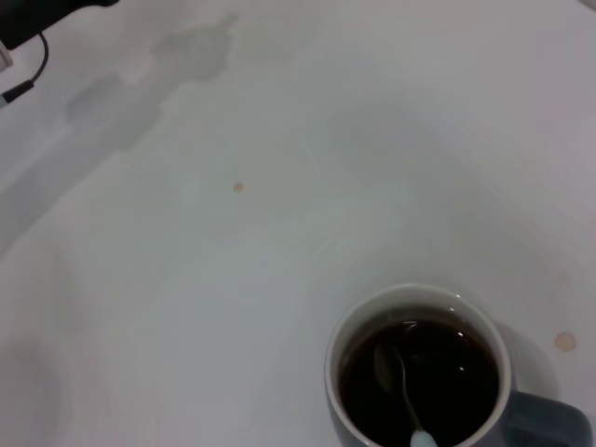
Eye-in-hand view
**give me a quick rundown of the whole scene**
A pale tabletop, mostly empty, with a light-rimmed mug of dark liquid near the bottom edge and a spoon standing in it. The surface has a couple of small brownish spots and some soft shadows. Part of a dark object and a thin black cable show at the top left.

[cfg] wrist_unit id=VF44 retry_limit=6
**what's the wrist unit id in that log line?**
VF44

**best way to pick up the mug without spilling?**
grip the handle, keep it level, move slowly

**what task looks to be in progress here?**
possibly stirring a drink

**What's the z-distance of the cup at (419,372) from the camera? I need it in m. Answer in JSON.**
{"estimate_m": 0.285}

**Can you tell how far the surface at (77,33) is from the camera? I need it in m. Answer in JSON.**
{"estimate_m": 0.593}

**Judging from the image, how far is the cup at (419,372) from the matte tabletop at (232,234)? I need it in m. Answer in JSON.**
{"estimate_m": 0.182}

